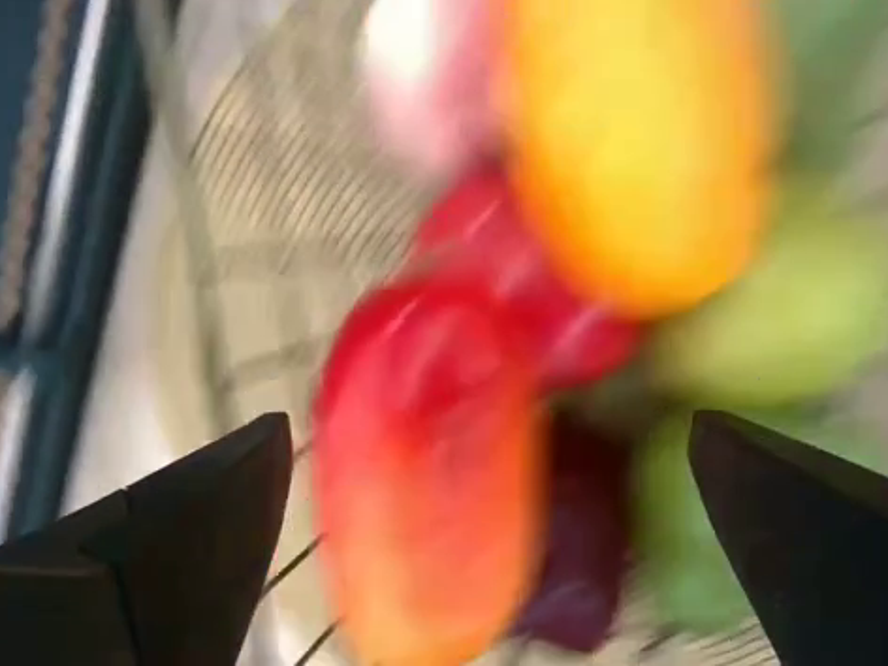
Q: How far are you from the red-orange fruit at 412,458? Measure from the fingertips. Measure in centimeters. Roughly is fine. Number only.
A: 4
